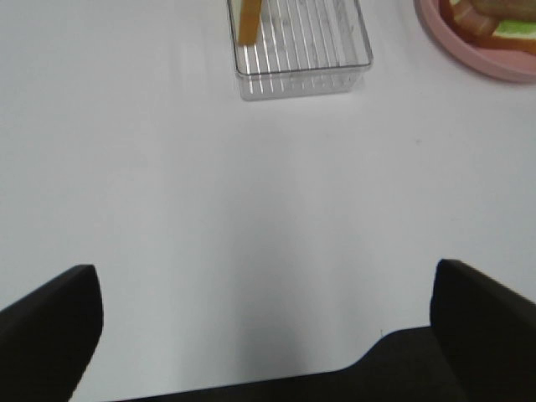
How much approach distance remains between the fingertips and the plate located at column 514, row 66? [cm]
34.1

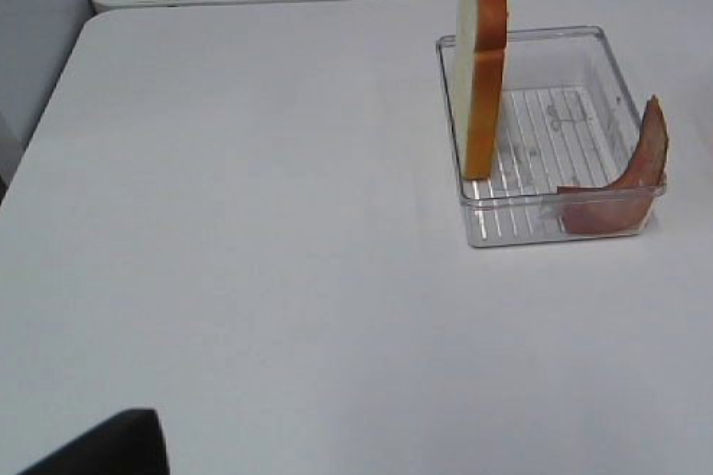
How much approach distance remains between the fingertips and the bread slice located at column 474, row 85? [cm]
37.7

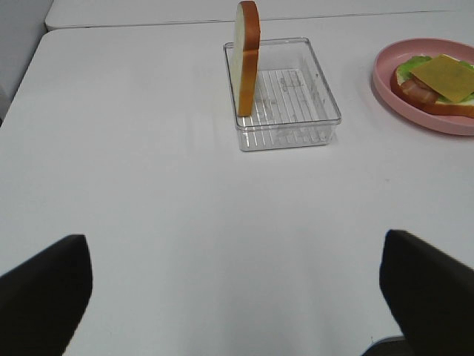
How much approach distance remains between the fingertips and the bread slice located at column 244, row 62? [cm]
37.3

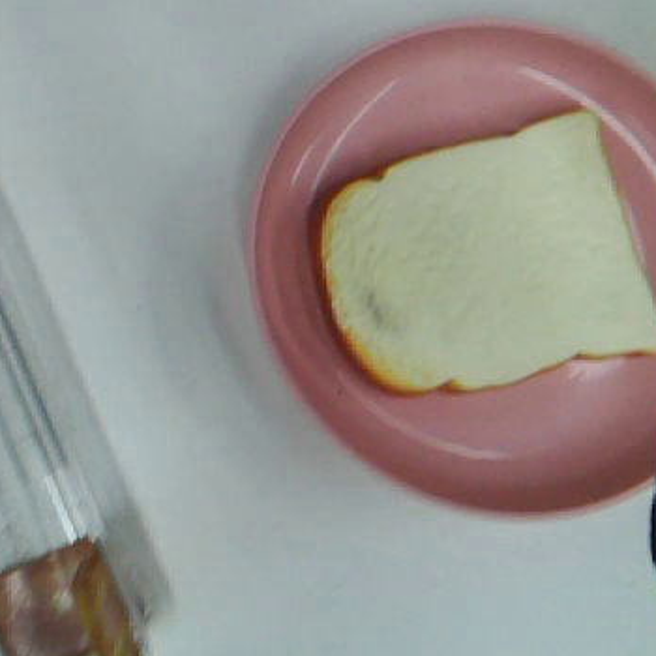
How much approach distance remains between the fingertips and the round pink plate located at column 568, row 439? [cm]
22.9

